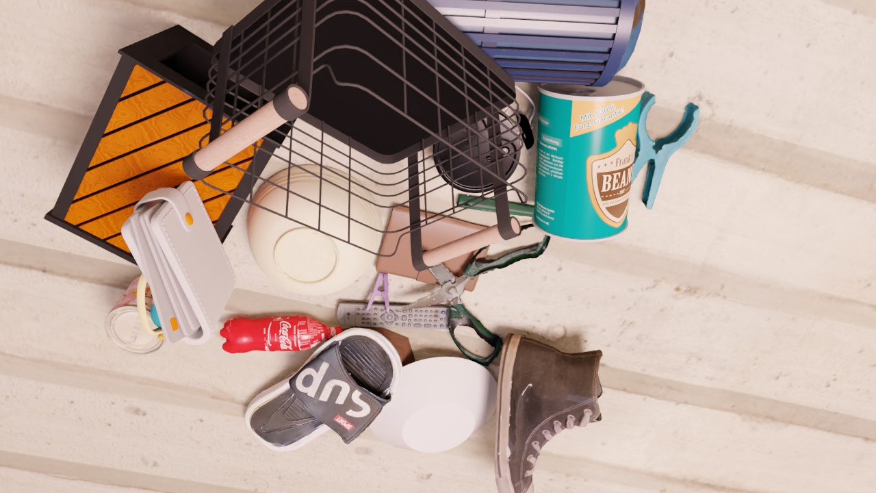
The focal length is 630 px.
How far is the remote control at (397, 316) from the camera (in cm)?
76.1
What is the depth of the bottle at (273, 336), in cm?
75.2
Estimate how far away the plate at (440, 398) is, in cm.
80.1
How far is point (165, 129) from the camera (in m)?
0.527
